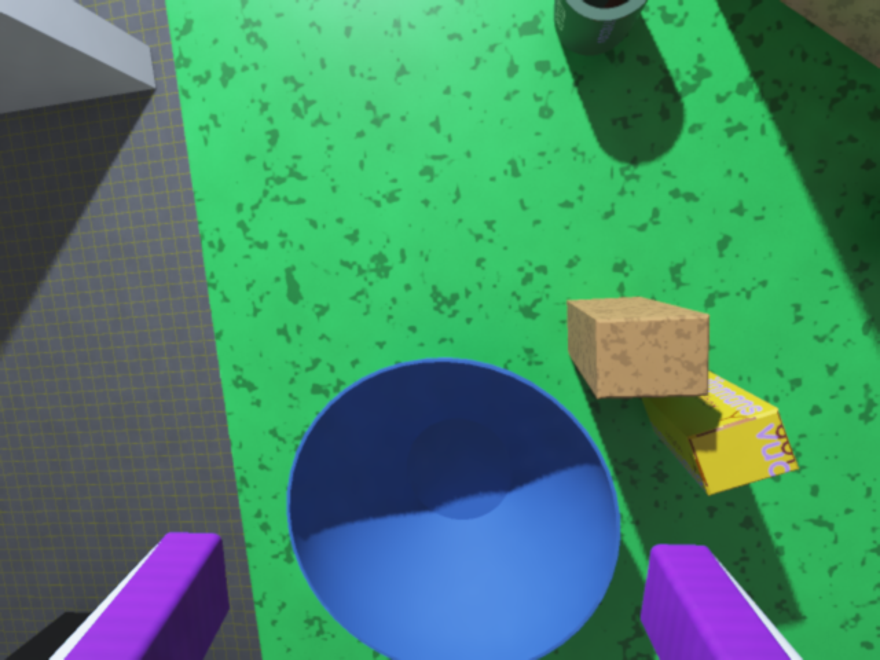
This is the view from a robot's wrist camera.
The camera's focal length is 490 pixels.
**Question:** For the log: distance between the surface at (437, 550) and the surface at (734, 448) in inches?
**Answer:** 5

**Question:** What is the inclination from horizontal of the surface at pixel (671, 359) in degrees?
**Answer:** 0

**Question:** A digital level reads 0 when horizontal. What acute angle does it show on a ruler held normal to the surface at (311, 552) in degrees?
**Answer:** 15

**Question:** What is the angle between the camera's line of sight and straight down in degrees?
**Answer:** 11

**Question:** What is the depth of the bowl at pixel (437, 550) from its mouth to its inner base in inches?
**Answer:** 2

